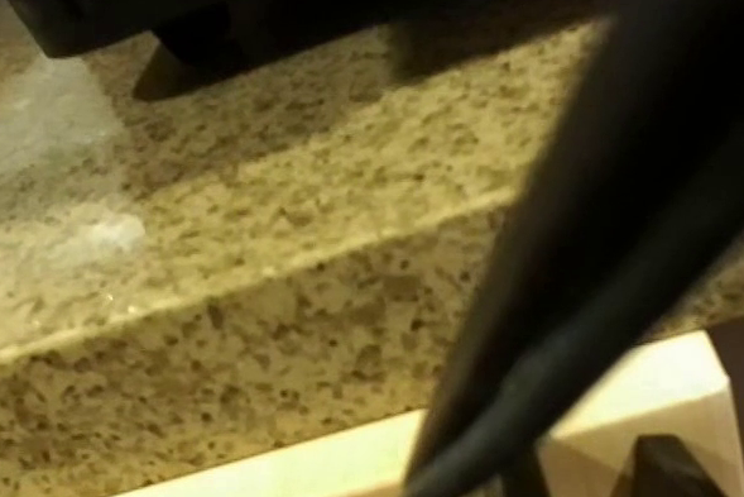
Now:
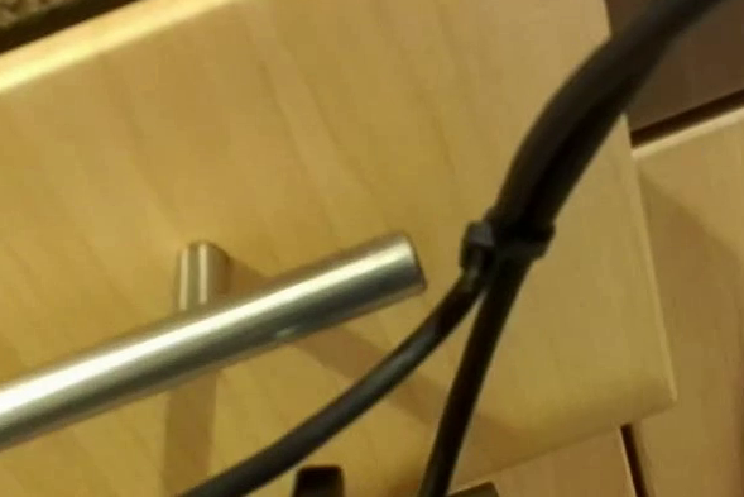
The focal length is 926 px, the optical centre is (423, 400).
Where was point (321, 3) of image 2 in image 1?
out of view
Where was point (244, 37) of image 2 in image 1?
out of view
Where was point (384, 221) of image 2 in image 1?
out of view
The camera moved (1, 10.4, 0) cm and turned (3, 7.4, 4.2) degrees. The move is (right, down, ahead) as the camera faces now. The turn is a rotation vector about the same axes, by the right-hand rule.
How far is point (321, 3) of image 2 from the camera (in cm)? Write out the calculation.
Same point in image 1: out of view, so can't triangulate
Depth by eye ≈ 16.8 cm
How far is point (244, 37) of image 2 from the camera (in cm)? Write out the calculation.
Same point in image 1: out of view, so can't triangulate
Depth by eye ≈ 16.9 cm
